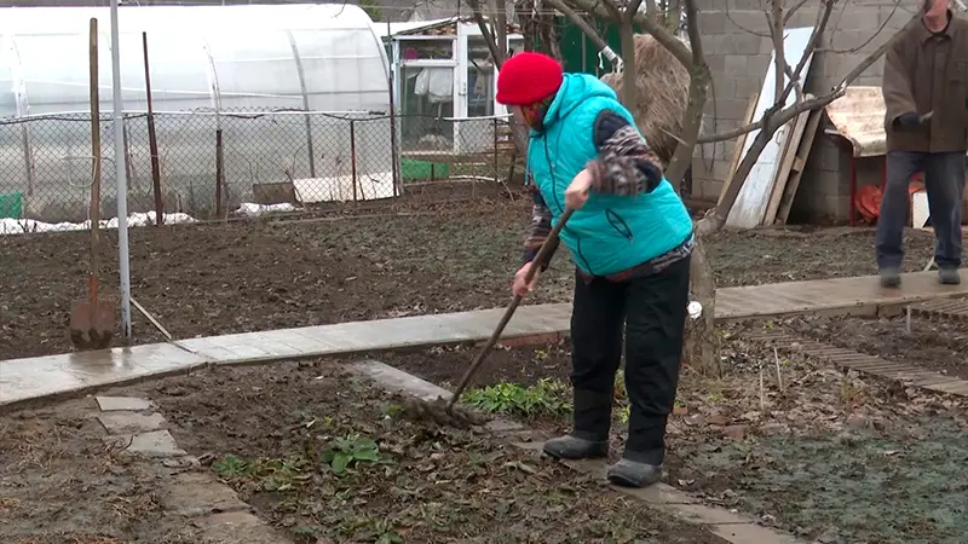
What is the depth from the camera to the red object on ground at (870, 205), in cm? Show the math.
Edge pixels: (868, 184), (868, 222)
Actual span across the line of sight ≈ 37.7 cm
Span in the image = 222 − 184 = 38 px
Focal length ≈ 1250 px
Distance from the camera = focal length × actual span / span in the image = 1250 × 37.7 / 38 = 1240.1 cm
